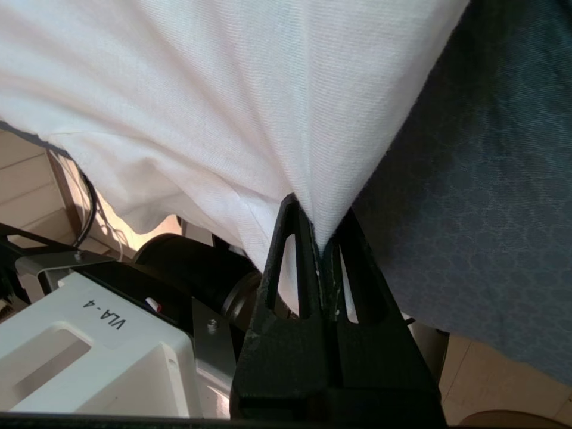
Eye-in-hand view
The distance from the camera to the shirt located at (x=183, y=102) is 158 mm.
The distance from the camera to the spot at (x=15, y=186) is 1404 mm.
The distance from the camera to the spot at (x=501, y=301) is 145 mm.
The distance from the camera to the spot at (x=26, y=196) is 1454 mm.
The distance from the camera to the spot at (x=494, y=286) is 142 mm.
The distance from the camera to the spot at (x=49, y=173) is 1496 mm.
